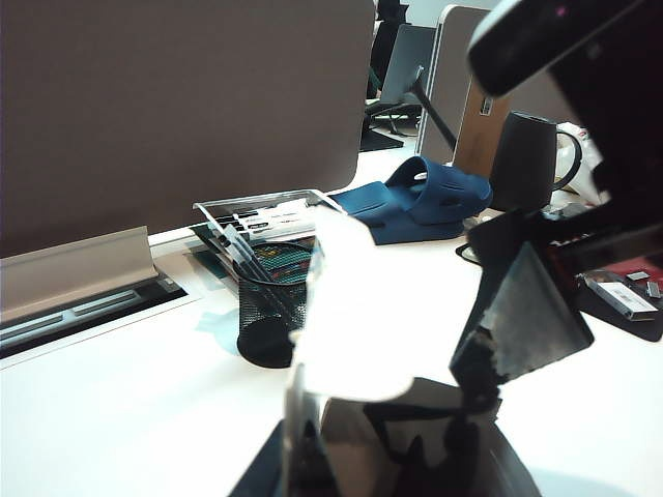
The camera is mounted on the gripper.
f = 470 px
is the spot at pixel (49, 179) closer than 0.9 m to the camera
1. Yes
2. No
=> 1
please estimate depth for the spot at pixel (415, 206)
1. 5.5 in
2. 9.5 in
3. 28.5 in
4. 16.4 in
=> 3
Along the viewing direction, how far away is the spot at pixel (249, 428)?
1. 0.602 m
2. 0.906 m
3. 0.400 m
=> 3
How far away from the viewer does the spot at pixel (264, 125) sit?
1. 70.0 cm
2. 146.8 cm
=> 1
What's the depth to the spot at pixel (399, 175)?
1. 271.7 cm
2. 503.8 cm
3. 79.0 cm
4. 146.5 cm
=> 3
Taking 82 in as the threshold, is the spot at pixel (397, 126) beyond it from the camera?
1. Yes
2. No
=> 2
